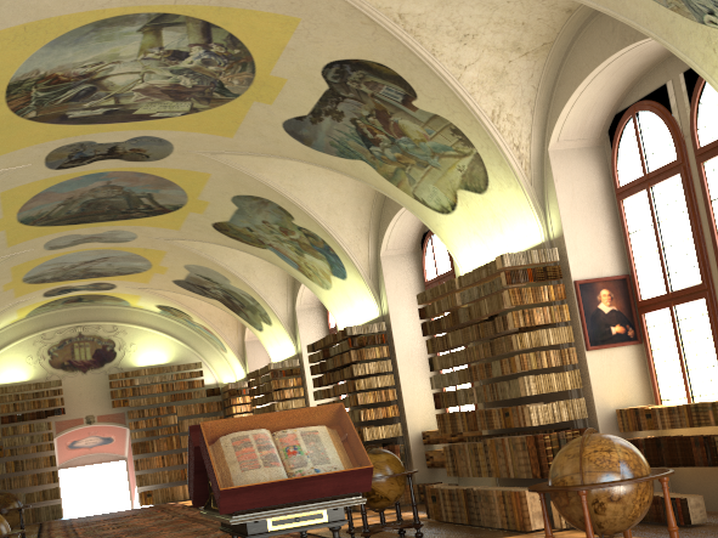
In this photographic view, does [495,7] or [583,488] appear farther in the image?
[495,7]

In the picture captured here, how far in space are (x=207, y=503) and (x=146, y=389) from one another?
29.2m

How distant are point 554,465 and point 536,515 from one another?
520cm

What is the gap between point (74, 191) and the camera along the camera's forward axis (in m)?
22.4

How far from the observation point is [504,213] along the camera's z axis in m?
16.8

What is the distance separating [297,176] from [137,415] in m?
18.8

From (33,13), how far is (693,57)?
7.72 metres

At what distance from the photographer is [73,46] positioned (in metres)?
14.6

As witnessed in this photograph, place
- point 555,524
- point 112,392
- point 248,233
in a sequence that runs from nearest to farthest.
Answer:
1. point 555,524
2. point 248,233
3. point 112,392

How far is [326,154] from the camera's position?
19.2m

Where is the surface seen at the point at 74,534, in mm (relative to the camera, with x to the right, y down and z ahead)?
(-7223, 6779, 26756)

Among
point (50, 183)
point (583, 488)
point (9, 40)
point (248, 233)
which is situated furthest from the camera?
point (248, 233)

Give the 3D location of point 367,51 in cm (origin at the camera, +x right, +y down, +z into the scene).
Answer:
(11, -301, 1505)

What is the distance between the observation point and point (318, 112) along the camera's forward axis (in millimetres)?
17524

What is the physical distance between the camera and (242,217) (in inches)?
964

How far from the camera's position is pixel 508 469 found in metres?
15.9

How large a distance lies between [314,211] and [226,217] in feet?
10.6

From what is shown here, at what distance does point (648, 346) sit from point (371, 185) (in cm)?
613

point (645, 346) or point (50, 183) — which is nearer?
point (645, 346)

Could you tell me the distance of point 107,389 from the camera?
3835 centimetres

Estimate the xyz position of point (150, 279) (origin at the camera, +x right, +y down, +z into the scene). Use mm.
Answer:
(-6597, 342, 33607)

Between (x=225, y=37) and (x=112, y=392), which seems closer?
(x=225, y=37)

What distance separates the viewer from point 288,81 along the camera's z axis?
54.5ft
